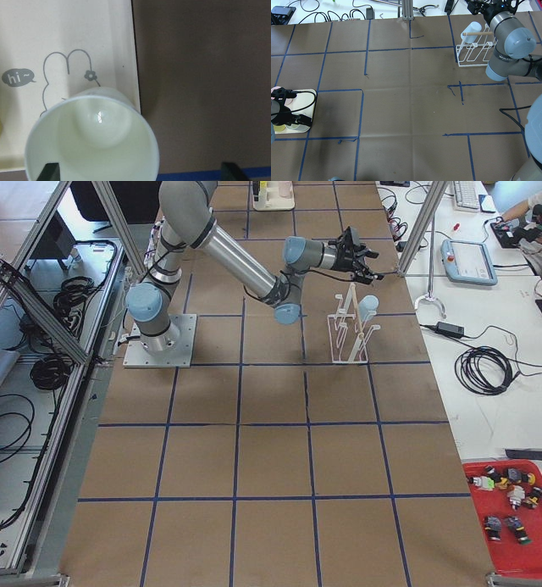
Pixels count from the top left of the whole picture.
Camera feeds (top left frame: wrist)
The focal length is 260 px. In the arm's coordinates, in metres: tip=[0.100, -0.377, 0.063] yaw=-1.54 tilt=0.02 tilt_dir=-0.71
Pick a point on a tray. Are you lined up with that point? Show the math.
Tray: at (82, 4)
Spot straight below the gripper: (142, 165)
Error right in the picture ≈ -0.043 m
Error up in the picture ≈ 0.109 m
Picture right, in the arm's axes = (cos(yaw), sin(yaw)) = (cos(-1.54), sin(-1.54)) = (0.031, -1.000)
Picture up, in the arm's axes = (-sin(yaw), cos(yaw)) = (1.000, 0.031)
Move = error right × picture right + error up × picture up = -0.043 × (0.031, -1.000) + 0.109 × (1.000, 0.031) = (0.108, 0.046) m
New position = tip + move = (0.100, -0.377) + (0.108, 0.046) = (0.208, -0.331) m
Length of the move = √(0.108² + 0.046²) = 0.117 m
Lined up (within 0.02 m)? 0.117 ≥ 0.02, so no
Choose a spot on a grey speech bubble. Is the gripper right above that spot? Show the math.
Grey speech bubble: at (17, 77)
Spot straight below the gripper: (142, 165)
Error right in the picture ≈ -0.102 m
Error up in the picture ≈ 0.049 m
Picture right, in the arm's axes = (cos(yaw), sin(yaw)) = (cos(-1.54), sin(-1.54)) = (0.031, -1.000)
Picture up, in the arm's axes = (-sin(yaw), cos(yaw)) = (1.000, 0.031)
Move = error right × picture right + error up × picture up = -0.102 × (0.031, -1.000) + 0.049 × (1.000, 0.031) = (0.046, 0.104) m
New position = tip + move = (0.100, -0.377) + (0.046, 0.104) = (0.146, -0.273) m
Length of the move = √(0.046² + 0.104²) = 0.114 m
Lined up (within 0.02 m)? 0.114 ≥ 0.02, so no
